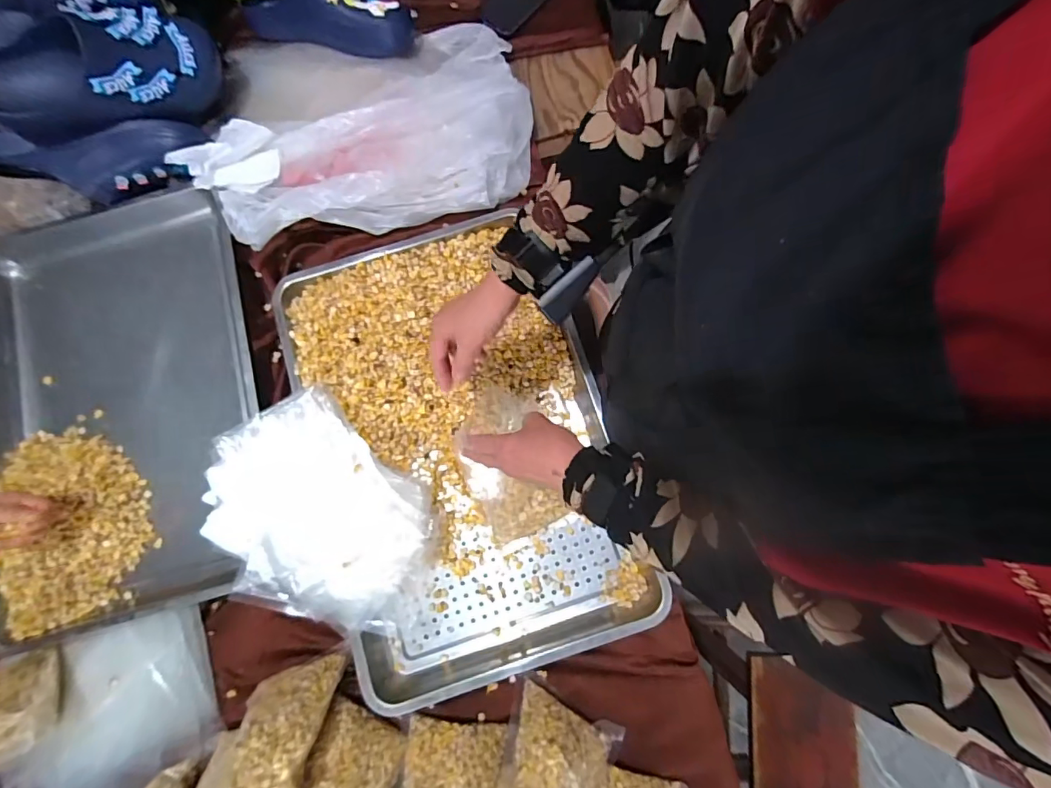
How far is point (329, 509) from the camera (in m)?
0.591
